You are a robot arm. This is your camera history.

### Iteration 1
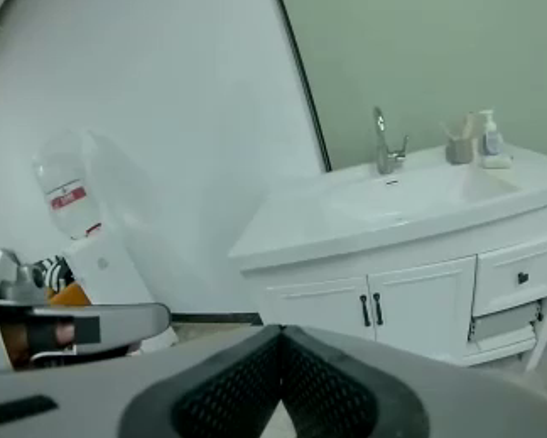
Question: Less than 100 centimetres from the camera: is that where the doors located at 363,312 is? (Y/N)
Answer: Y

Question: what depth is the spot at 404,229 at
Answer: 53.7 centimetres

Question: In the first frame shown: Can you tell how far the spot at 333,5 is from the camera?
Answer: 85.7 centimetres


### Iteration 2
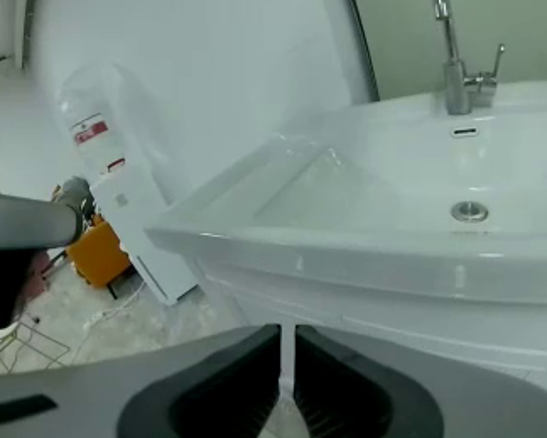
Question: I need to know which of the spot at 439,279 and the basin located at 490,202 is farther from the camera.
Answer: The basin located at 490,202

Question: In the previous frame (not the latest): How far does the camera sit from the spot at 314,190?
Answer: 100.0 centimetres


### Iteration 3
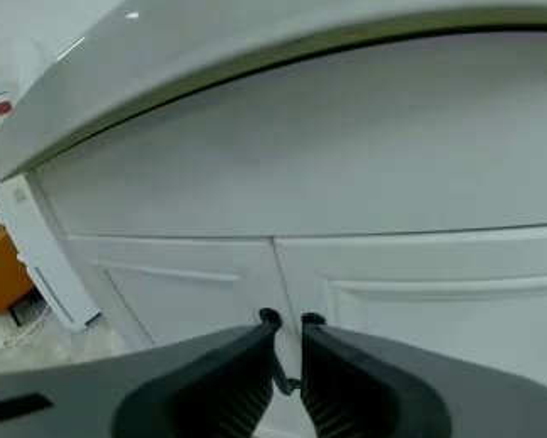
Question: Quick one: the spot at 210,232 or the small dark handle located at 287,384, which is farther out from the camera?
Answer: The small dark handle located at 287,384


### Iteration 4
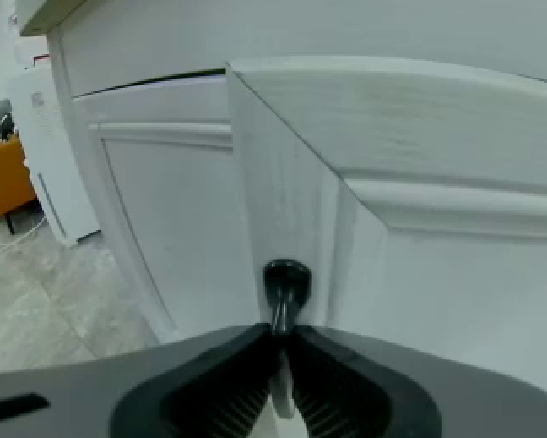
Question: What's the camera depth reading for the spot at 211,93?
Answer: 15.3 centimetres

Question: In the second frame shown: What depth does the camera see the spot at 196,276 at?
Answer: 53.4 centimetres


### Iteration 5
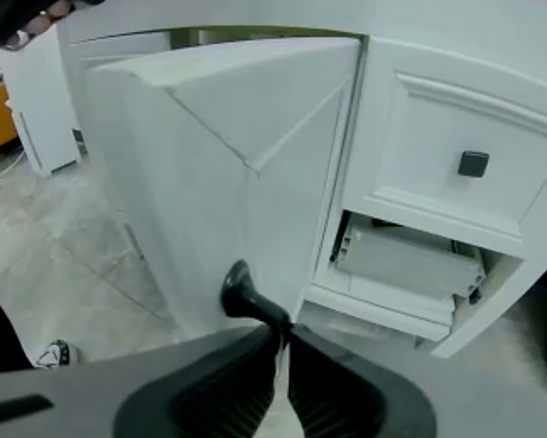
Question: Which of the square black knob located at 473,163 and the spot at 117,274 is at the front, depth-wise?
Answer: The square black knob located at 473,163

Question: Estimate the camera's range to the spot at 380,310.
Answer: 48.0 centimetres

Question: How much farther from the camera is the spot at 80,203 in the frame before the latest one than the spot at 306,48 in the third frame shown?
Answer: 102.3 centimetres

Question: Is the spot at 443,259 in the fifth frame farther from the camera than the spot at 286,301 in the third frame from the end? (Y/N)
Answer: Y

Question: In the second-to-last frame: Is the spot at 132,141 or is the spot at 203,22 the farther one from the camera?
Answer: The spot at 132,141

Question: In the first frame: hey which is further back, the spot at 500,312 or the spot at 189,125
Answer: The spot at 189,125

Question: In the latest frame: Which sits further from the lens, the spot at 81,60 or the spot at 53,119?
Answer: The spot at 53,119

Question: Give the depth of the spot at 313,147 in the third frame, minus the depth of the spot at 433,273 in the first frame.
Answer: -47.1 centimetres

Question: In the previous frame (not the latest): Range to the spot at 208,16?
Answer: 12.4 centimetres

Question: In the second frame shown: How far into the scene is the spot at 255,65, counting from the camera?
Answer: 69.2 centimetres

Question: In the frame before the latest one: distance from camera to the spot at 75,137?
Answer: 27.9 centimetres

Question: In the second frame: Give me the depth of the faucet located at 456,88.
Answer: 40.0 centimetres

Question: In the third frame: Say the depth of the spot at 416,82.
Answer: 8.6 centimetres

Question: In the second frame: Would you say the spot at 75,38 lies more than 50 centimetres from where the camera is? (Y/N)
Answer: Y

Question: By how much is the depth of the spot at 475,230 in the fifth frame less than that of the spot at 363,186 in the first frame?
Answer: 63.7 centimetres

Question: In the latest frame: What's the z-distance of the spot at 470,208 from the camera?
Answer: 26.9 centimetres

